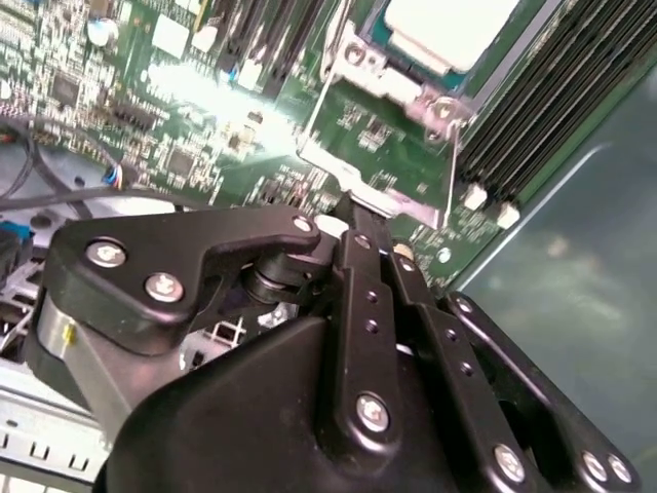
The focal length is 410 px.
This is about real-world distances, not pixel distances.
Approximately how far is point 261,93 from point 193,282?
0.131m

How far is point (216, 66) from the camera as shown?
17.9 centimetres

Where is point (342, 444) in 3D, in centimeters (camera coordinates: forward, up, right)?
(6.0, -3.0, 0.2)

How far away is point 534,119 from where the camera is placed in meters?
0.186

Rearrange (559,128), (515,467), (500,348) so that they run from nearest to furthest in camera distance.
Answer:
(515,467) < (500,348) < (559,128)

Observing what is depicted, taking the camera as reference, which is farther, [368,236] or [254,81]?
[254,81]

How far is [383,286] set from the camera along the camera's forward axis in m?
0.105

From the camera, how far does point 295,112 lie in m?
0.189

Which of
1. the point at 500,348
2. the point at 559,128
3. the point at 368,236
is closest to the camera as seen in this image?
the point at 500,348

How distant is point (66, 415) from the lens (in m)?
0.184

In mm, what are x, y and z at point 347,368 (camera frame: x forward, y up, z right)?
(71, -22, 4)

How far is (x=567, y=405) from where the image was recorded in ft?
0.318

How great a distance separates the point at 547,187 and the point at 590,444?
14.4 centimetres

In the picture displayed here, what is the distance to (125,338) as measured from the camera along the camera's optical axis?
0.070 metres

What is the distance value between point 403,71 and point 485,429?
0.486 feet

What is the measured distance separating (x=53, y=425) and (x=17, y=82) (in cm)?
16.0

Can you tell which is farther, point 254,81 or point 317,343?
point 254,81

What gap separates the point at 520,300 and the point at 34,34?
27.0 cm

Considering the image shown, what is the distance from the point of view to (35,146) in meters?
0.202

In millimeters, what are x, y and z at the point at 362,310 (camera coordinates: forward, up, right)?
(89, -15, 8)

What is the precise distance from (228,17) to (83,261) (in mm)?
133

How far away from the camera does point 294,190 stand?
0.210m

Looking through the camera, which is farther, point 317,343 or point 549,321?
point 549,321
